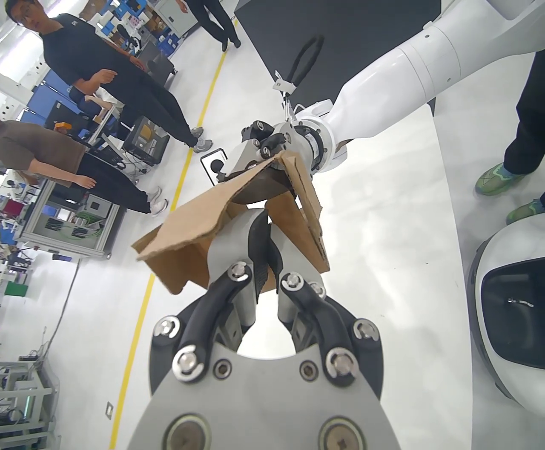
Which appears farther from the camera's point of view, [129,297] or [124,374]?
[129,297]

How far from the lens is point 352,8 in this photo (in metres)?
0.707

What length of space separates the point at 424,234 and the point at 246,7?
3.418 feet

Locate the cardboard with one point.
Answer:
(187, 243)

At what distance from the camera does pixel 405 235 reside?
1.328ft

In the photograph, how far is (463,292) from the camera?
32.7 centimetres

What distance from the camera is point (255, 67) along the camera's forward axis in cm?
228.6

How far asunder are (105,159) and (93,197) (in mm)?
616

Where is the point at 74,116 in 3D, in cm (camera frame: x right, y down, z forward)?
(-219.8, -126.9, 217.3)

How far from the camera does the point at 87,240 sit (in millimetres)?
2413

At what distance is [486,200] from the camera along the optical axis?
2.788 feet

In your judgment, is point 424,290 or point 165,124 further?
point 165,124

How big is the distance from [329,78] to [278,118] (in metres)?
0.846

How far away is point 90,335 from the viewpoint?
222.4 centimetres

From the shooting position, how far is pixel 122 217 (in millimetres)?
2746

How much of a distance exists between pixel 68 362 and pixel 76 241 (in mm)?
1557

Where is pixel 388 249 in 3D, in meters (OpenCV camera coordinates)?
(0.253, 0.046, 0.414)

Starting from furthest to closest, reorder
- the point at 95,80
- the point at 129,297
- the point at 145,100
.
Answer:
the point at 129,297 → the point at 145,100 → the point at 95,80
